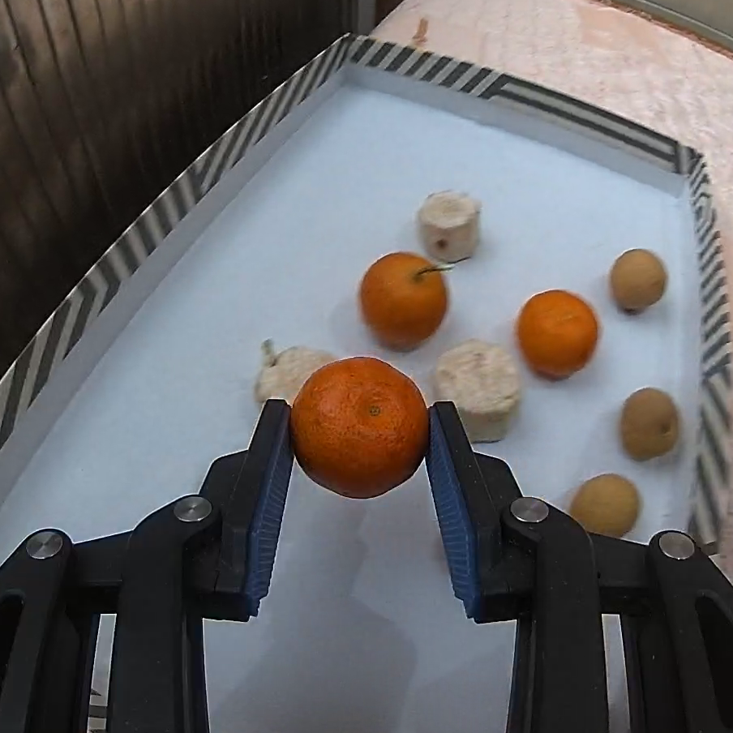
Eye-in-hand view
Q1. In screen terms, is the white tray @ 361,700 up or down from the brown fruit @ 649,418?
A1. down

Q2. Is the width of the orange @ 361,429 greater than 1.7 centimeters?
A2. yes

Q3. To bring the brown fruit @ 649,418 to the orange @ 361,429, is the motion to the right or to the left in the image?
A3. left

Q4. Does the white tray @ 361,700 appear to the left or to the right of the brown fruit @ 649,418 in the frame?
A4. left

